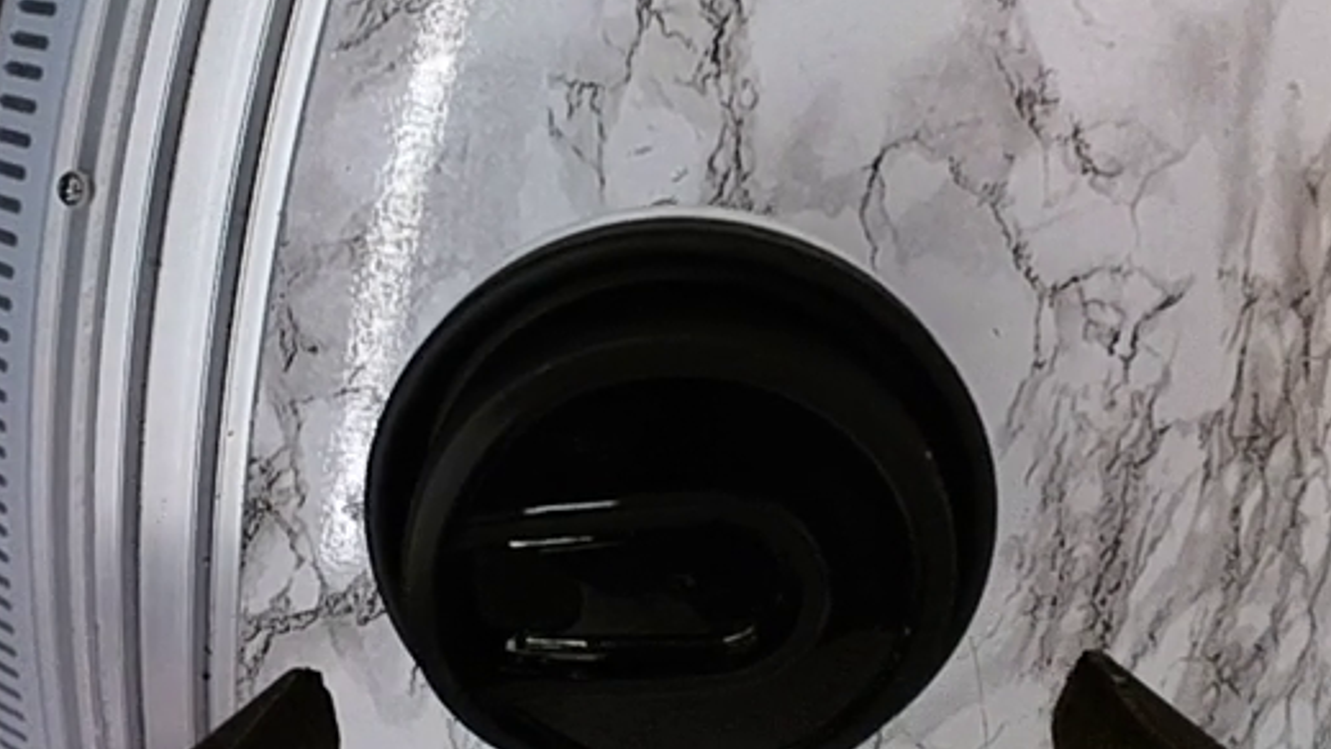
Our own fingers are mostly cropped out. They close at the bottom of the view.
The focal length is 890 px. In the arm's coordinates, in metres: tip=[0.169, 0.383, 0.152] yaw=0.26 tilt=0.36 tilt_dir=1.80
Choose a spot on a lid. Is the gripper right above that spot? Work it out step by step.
Lid: at (680, 506)
Where the gripper would land: (696, 670)
Offset right in the image ≈ -0.002 m
Offset up in the image ≈ 0.024 m
Image right, in the arm's axes = (cos(yaw), sin(yaw)) = (cos(0.26), sin(0.26)) = (0.966, 0.257)
Image up, in the arm's axes = (-sin(yaw), cos(yaw)) = (-0.257, 0.966)
Move = offset right · image right + offset up · image up = -0.002 · (0.966, 0.257) + 0.024 · (-0.257, 0.966) = (-0.008, 0.023) m
Goal = tip + move = (0.169, 0.383) + (-0.008, 0.023) = (0.161, 0.406) m
Length of the move = √((-0.008)² + 0.023²) = 0.024 m
Lined up (within 0.02 m)? 0.024 ≥ 0.02, so no
